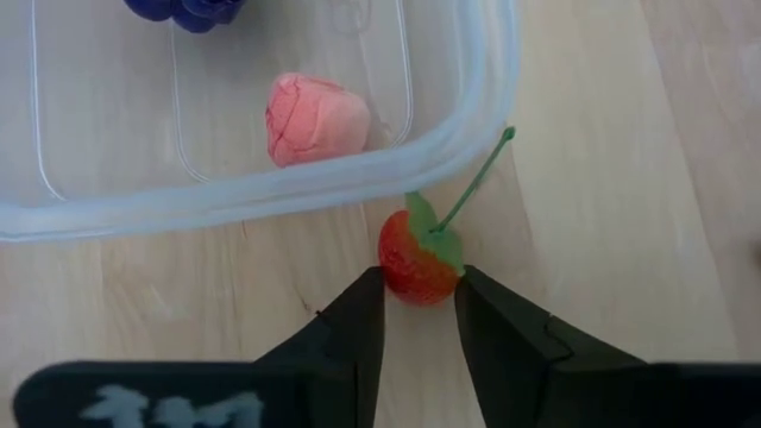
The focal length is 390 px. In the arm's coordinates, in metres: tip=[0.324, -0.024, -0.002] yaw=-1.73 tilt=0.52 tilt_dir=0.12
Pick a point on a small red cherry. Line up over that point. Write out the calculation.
Small red cherry: pixel (415, 268)
Where the gripper would land: (419, 281)
Error right in the image ≈ -0.001 m
Error up in the image ≈ 0.004 m
Image right, in the arm's axes = (cos(yaw), sin(yaw)) = (cos(-1.73), sin(-1.73)) = (-0.159, -0.987)
Image up, in the arm's axes = (-sin(yaw), cos(yaw)) = (0.987, -0.159)
Move = error right × image right + error up × image up = -0.001 × (-0.159, -0.987) + 0.004 × (0.987, -0.159) = (0.004, 0.000) m
Target = tip + move = (0.324, -0.024) + (0.004, 0.000) = (0.328, -0.024) m
Length of the move = √(0.004² + 0.000²) = 0.004 m
Already lined up (within 0.02 m)? 0.004 < 0.02, so yes
